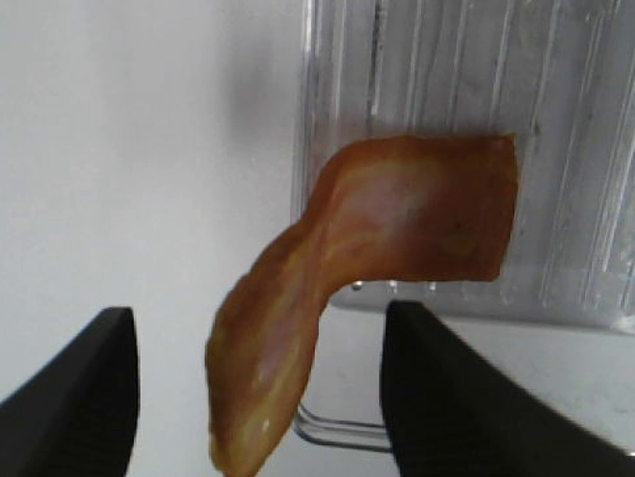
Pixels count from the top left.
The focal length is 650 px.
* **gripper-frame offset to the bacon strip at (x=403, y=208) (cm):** 4 right, 0 up, 6 forward
